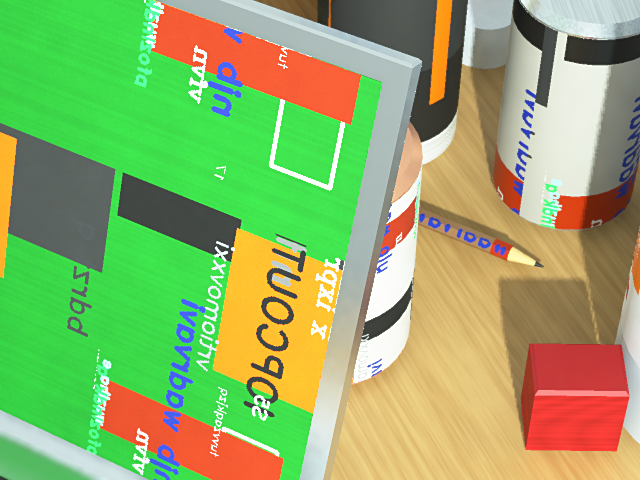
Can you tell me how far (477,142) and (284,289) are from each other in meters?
0.253

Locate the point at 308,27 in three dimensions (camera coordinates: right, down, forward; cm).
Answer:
(-0.4, -6.9, 54.7)

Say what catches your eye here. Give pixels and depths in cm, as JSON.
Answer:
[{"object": "cap", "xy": [487, 33], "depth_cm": 83.6}]

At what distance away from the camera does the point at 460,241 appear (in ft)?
2.517

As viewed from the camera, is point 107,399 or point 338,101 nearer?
point 338,101

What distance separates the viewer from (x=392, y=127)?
0.545m

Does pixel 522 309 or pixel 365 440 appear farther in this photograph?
pixel 522 309

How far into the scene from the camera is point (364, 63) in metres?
0.542

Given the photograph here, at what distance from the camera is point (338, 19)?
74.8 centimetres

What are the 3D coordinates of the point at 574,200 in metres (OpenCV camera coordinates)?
(0.115, -0.018, 0.755)

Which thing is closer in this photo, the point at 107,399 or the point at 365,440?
the point at 107,399

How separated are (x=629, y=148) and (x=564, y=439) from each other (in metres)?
0.142

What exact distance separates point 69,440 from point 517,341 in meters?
0.199

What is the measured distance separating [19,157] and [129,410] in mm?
105

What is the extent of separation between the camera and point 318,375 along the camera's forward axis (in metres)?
0.595

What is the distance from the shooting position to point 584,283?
752 mm

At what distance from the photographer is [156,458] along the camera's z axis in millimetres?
645

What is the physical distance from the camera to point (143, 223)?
606 millimetres
